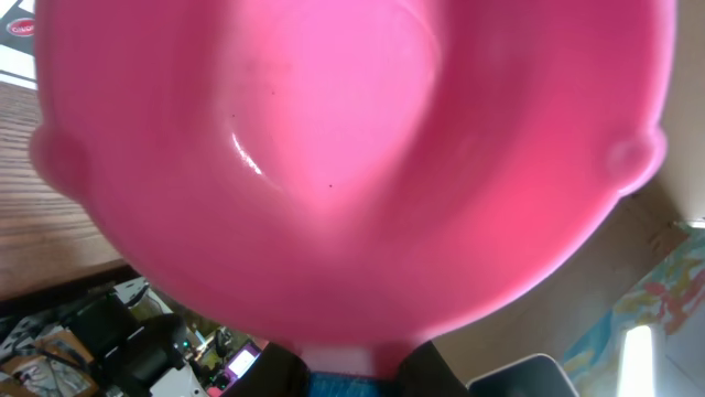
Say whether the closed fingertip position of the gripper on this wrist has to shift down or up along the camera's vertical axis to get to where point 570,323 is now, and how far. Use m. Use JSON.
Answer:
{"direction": "down", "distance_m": 0.276}

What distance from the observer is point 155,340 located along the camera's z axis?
448 millimetres

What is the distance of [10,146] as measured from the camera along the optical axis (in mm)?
248

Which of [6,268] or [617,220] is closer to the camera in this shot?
[6,268]

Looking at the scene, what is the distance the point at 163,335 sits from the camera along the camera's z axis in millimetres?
456

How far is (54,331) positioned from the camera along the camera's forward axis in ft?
1.401

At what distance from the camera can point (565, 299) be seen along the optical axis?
34.19 inches

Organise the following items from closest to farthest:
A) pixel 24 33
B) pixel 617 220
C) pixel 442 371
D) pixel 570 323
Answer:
1. pixel 442 371
2. pixel 24 33
3. pixel 617 220
4. pixel 570 323

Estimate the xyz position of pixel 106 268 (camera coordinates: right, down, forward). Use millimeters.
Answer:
(-339, 94, 483)

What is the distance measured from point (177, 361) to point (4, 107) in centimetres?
34.4

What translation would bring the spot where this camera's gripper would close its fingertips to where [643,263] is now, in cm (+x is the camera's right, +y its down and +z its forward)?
(69.5, 11.9, 75.3)

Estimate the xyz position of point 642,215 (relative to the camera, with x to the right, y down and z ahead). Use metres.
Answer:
(0.663, 0.037, 0.814)

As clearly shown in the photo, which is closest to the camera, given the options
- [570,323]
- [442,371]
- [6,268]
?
[442,371]

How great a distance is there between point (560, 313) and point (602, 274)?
13.7cm

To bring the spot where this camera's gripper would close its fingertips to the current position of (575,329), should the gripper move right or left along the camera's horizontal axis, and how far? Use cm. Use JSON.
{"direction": "right", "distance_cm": 55.5}

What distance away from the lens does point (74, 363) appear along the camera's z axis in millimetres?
433

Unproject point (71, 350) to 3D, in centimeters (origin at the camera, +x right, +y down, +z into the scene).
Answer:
(-34.8, 18.5, 43.4)

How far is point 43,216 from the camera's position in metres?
0.321

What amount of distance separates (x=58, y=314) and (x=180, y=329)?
138 mm

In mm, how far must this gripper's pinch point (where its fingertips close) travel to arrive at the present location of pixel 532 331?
962

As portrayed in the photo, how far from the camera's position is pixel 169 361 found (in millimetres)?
443

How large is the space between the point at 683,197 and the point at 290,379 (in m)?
0.998

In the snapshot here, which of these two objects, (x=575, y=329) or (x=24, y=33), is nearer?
(x=24, y=33)

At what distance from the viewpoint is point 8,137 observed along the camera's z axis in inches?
9.51

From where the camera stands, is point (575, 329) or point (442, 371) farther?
point (575, 329)

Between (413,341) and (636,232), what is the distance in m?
0.991

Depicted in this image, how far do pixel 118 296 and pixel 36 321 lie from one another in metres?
0.098
